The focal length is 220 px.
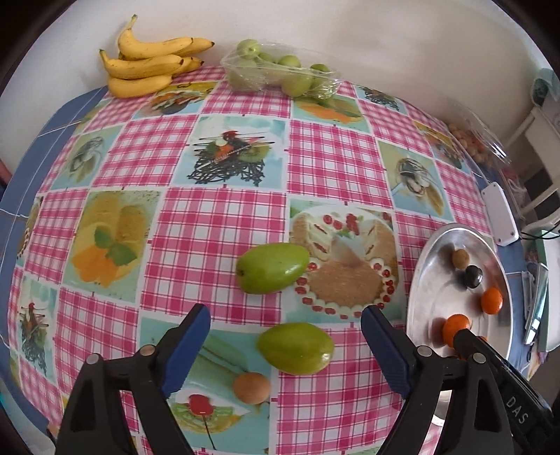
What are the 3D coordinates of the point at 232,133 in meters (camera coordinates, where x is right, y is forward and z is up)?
(-0.062, 0.230, 0.137)

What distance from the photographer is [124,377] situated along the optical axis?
0.051 metres

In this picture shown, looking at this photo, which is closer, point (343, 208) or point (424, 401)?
point (424, 401)

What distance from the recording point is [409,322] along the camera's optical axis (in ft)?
0.472

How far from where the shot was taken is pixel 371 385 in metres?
0.152

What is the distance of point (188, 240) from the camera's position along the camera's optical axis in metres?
0.179

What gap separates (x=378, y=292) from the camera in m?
0.185

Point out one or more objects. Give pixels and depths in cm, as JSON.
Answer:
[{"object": "small brown fruit", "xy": [251, 388], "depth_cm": 12.7}]

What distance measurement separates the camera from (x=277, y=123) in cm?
24.4

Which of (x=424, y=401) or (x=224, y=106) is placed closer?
(x=424, y=401)

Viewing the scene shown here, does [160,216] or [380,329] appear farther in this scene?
[160,216]

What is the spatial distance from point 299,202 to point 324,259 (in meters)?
0.061

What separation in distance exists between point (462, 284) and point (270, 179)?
0.269 m

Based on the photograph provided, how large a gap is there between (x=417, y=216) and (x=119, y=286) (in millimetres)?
330

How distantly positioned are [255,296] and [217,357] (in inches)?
2.33

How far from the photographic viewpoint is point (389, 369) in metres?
0.072

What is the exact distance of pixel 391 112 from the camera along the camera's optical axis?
0.313 m

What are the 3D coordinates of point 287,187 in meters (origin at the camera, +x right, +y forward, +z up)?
(0.003, 0.210, 0.059)
